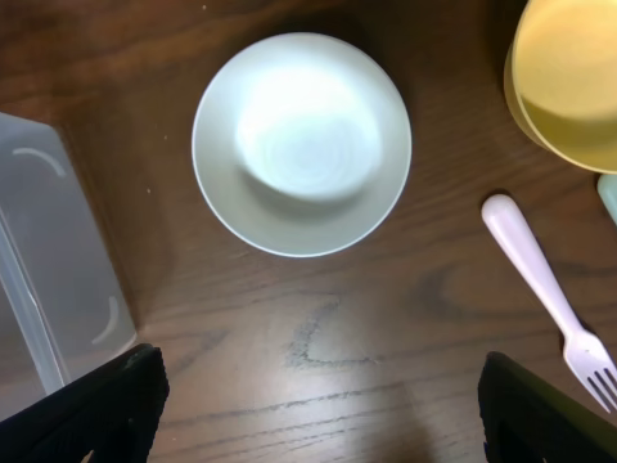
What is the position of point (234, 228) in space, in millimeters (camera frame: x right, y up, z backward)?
(-41, 2, -236)

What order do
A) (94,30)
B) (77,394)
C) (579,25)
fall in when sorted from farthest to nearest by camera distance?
(94,30)
(579,25)
(77,394)

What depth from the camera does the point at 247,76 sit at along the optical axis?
238mm

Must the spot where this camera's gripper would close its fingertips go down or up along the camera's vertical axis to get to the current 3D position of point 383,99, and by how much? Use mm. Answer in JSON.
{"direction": "up", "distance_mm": 108}

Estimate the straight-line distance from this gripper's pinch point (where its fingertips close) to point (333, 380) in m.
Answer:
0.212

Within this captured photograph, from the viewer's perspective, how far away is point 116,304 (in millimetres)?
299

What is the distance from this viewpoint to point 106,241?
0.969 ft

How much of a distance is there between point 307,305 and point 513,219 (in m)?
0.145

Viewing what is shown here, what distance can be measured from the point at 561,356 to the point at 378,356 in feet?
0.401

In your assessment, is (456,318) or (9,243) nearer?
(9,243)

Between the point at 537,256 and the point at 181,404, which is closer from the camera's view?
the point at 537,256

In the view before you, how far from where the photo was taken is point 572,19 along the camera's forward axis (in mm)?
243

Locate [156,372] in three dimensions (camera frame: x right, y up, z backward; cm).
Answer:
(-3.3, -3.1, -9.2)

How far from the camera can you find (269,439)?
12.02 inches

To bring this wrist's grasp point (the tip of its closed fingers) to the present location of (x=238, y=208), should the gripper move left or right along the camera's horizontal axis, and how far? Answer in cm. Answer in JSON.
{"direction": "left", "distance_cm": 4.4}

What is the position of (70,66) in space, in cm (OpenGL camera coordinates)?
(-15.9, 11.0, -27.9)

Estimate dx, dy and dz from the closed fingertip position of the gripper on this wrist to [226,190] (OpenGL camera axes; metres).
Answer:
(-0.051, 0.059, -0.158)

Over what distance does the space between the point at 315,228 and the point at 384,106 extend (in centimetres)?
8.4

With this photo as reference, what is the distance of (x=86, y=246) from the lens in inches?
11.43

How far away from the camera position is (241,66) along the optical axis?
227 millimetres

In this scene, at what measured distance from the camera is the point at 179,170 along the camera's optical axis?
28.2 centimetres

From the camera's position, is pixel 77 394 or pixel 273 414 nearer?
pixel 77 394

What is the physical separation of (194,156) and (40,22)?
15.9 centimetres

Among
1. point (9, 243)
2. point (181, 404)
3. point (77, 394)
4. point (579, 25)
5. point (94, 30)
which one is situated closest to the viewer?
point (77, 394)

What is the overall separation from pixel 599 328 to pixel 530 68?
0.175m

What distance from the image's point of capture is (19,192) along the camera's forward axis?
0.239 metres

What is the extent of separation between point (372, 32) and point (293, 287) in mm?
172
